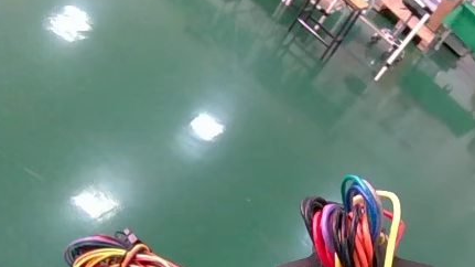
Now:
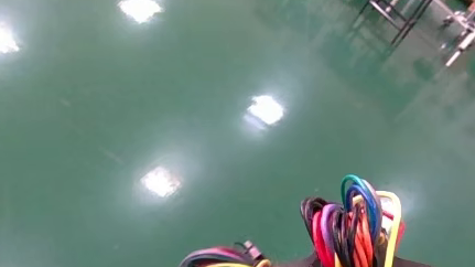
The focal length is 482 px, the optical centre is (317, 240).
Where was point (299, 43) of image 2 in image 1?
[230, 60]
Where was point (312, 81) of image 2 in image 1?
[244, 96]
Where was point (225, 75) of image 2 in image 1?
[154, 92]
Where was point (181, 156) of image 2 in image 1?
[109, 172]
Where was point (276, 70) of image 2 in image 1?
[207, 86]
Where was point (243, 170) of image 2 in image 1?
[175, 185]
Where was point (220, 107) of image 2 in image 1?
[150, 123]
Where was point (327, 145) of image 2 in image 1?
[261, 158]
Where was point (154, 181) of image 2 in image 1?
[82, 198]
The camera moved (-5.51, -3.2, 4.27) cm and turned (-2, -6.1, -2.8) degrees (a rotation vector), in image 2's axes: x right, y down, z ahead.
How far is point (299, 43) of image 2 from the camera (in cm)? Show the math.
Match in image 1: (230, 60)
Lens distortion: small
Without the rotation = (230, 60) rotated by (2, 6.1, 2.8) degrees = (291, 40)
Parallax in x = 291 - 299 = -8 px, too small to triangulate
Estimated depth ≈ 285.0 cm
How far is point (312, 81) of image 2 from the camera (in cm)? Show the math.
Match in image 1: (244, 96)
Lens distortion: small
Without the rotation = (244, 96) rotated by (2, 6.1, 2.8) degrees = (303, 77)
Parallax in x = 303 - 312 = -9 px, too small to triangulate
Estimated depth ≈ 269.1 cm
